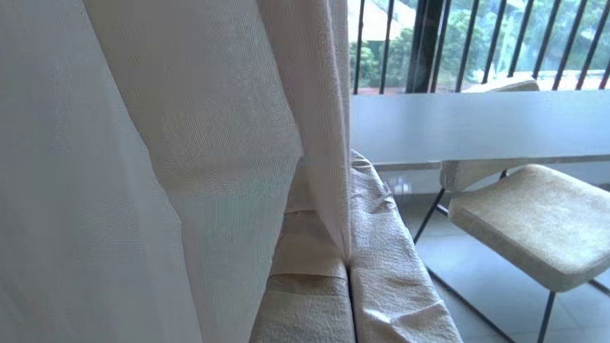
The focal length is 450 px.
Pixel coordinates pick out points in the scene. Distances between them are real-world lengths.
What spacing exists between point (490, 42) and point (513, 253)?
100.8cm

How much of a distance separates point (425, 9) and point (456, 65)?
0.992 feet

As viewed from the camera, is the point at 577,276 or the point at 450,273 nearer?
the point at 577,276

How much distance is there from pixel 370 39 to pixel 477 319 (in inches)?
48.14

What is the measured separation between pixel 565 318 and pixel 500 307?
24.4 centimetres

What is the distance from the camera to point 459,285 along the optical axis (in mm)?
1889

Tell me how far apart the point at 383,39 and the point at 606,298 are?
1418 mm

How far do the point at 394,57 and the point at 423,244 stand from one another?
33.08 inches

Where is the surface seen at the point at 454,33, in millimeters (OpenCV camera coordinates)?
(653, -596, 2039)

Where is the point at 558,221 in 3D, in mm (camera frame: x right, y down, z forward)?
(930, 190, 1681)

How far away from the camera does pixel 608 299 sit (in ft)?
6.117

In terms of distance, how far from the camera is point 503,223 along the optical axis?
5.417ft

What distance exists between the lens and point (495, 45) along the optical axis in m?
2.083

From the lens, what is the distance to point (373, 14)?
193.7 centimetres

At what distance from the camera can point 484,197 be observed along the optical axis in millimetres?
1814

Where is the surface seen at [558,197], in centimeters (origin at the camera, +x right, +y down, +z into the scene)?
(100.1, 10.8, 181.3)

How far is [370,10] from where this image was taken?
1.928m

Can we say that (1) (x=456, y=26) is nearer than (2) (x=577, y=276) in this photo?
No

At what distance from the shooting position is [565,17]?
2087 millimetres

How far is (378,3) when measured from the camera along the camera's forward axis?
1922mm
